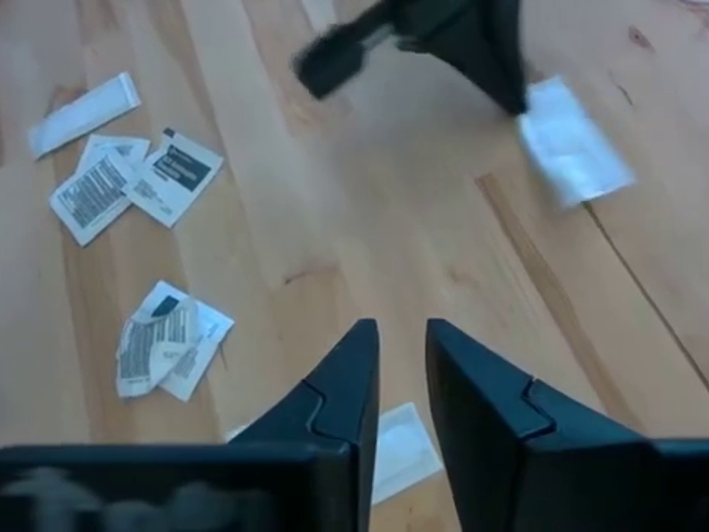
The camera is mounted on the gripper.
Question: What is the range offset of the point at (115, 31) behind the point at (631, 472)?
Answer: Approximately 13.7 in.

Question: More than 7.3 in between the camera and the point at (120, 104)? Write 1 for yes and 0 for no.
Answer: 1

Question: whether the point at (663, 281) is farther from the viewer than the point at (247, 457)
Write 1 for yes and 0 for no.
Answer: 1

Question: Could you estimate how far the point at (305, 328) is from the camera?
Answer: That's 10.2 in.

Question: If I'm looking through this camera, how far away is the point at (488, 268)?
Answer: Roughly 9.8 in.

